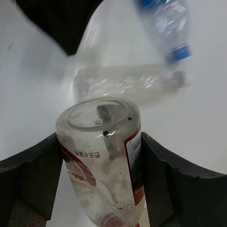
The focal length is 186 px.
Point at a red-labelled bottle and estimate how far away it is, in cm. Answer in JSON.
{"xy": [104, 161], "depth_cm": 11.1}
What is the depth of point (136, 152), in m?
0.121
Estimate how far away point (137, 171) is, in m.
0.126
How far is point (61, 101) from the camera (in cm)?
32.5
